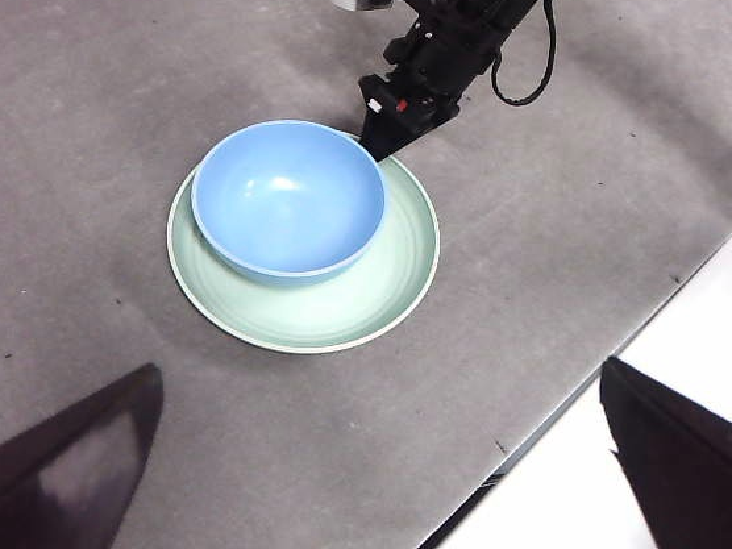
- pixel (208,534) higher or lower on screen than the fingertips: lower
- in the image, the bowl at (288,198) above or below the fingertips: above
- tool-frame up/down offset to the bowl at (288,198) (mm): down 71
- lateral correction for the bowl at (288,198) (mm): left 78
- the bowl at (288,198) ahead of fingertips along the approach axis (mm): 358
